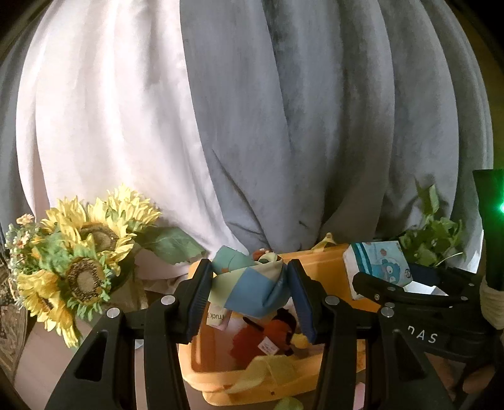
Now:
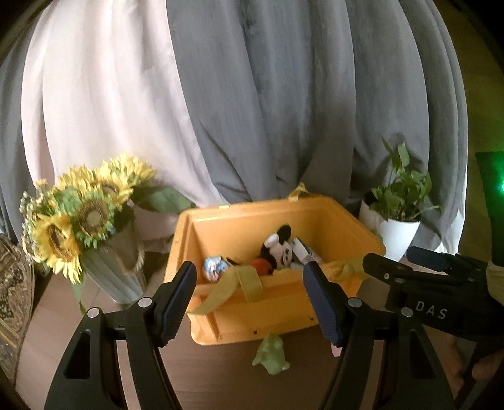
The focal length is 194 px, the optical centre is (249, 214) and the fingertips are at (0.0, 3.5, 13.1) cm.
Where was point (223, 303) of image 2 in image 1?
[248, 388]
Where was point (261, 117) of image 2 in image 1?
[289, 153]
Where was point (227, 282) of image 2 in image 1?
[255, 369]
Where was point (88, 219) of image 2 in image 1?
[79, 281]
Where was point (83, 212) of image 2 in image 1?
[73, 272]
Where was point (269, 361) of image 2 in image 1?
out of view
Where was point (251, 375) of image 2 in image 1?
out of view
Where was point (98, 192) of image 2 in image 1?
[89, 248]
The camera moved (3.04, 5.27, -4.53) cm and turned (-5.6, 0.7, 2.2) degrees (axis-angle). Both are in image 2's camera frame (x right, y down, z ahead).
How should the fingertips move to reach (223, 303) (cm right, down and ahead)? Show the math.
Same point in image 1: (248, 388)
Lens distortion: too large to triangulate
Depth by eye ~ 18.2 cm
Right of the camera ~ -2.7 cm
Down from the camera ~ 9.2 cm
From the fingertips = (right, down, depth) - fingertips = (-2.7, 9.2, 18.2) - (0.0, 3.5, 13.1) = (-2.7, 5.7, 5.1) cm
Is that point where the fingertips would close? no
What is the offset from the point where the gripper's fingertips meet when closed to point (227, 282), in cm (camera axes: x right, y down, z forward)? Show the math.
Same point in image 1: (255, 369)
Lens distortion: too large to triangulate
Depth by eye ~ 18.1 cm
Right of the camera ~ -2.1 cm
Down from the camera ~ 6.7 cm
From the fingertips = (right, down, depth) - fingertips = (-2.1, 6.7, 18.1) - (0.0, 3.5, 13.1) = (-2.1, 3.2, 5.0) cm
Is that point where the fingertips would close? no
